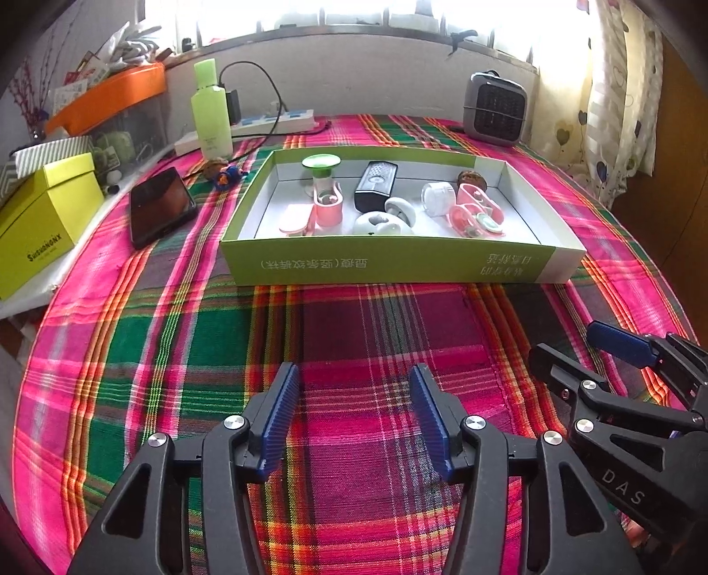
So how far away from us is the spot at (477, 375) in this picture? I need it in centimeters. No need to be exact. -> 13
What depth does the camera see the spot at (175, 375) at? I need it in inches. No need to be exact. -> 5
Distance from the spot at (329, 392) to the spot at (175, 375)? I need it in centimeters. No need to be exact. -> 9
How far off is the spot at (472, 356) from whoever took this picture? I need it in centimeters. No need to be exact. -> 13
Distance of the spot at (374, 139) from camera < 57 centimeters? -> yes
